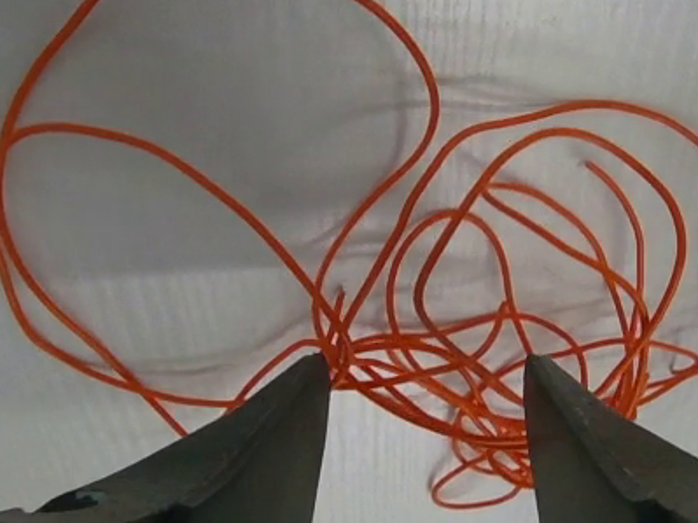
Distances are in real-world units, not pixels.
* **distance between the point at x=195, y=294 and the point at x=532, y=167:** 0.089 m.
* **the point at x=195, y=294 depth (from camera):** 0.173 m.
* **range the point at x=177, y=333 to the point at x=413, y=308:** 0.061 m.
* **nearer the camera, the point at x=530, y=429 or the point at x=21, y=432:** The point at x=530, y=429.
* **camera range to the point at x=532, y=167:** 0.168 m.
